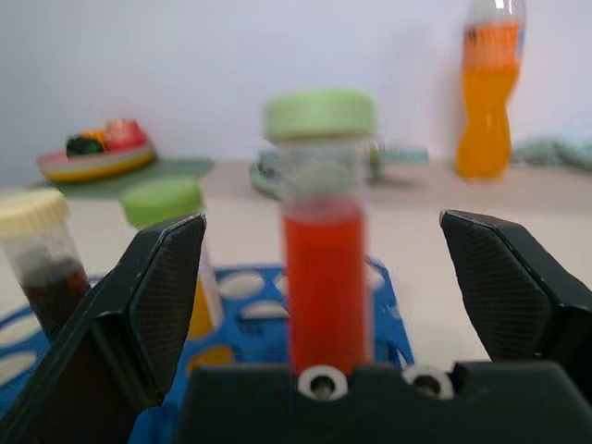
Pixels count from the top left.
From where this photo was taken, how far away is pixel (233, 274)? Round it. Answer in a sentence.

Pixel (233, 274) has a depth from the camera of 22 centimetres.

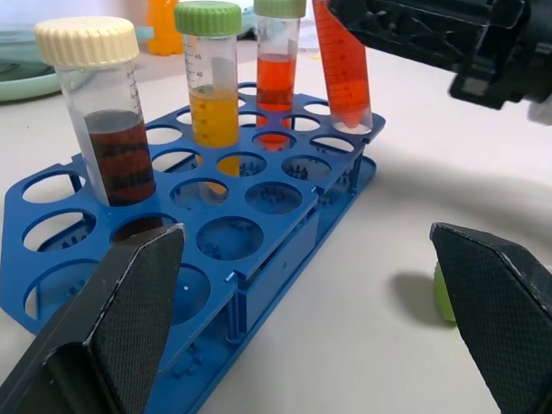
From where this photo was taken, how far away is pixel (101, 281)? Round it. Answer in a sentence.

Pixel (101, 281) has a depth from the camera of 7 centimetres.

